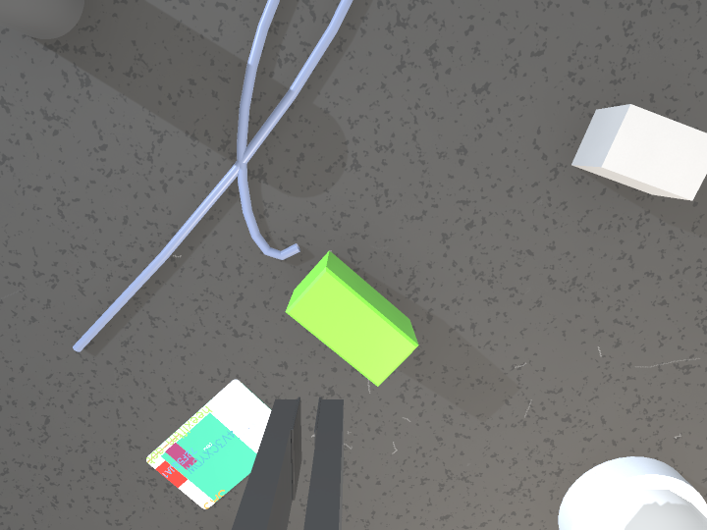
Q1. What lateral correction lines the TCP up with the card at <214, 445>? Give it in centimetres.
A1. Maybe 7.6cm to the left.

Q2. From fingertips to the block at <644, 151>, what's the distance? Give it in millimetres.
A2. 202mm.

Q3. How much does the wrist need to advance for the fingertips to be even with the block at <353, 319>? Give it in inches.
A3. Around 3.6in forward.

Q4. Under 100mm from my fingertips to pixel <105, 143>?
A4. no

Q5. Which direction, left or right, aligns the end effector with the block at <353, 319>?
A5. Going by the photo, right.

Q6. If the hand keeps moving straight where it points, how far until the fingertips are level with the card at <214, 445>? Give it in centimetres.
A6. The card at <214, 445> is 13.4cm ahead.

